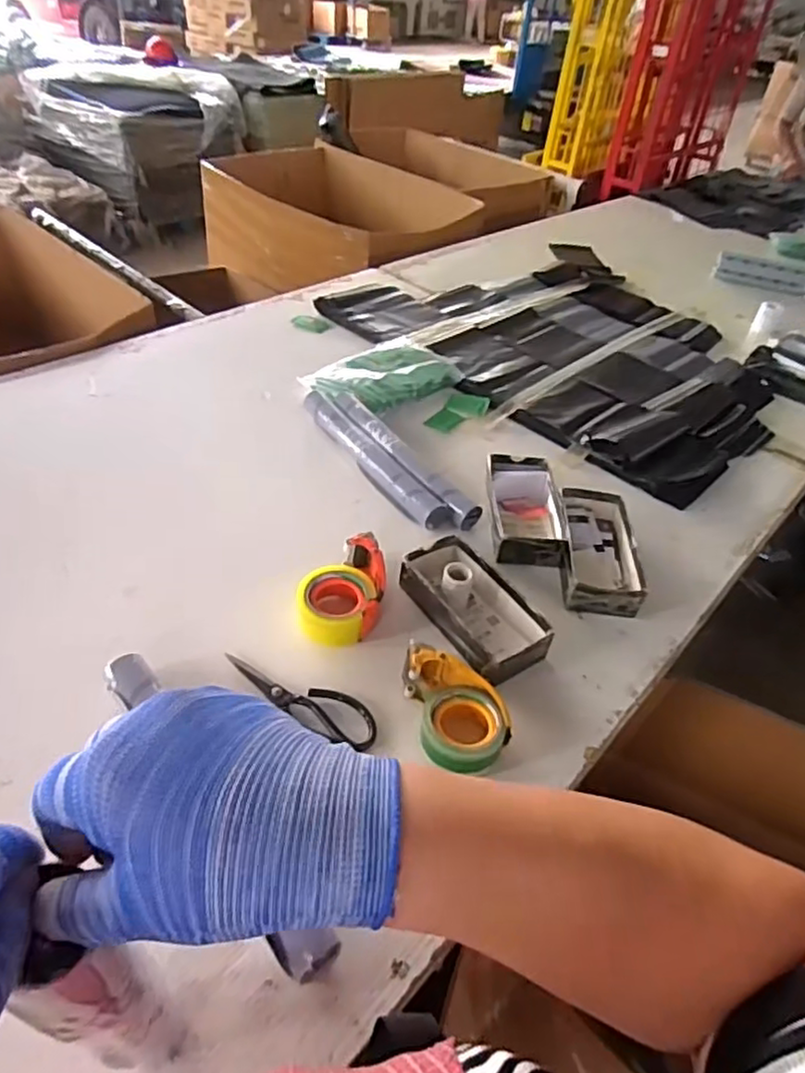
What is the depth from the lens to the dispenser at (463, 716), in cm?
76.7
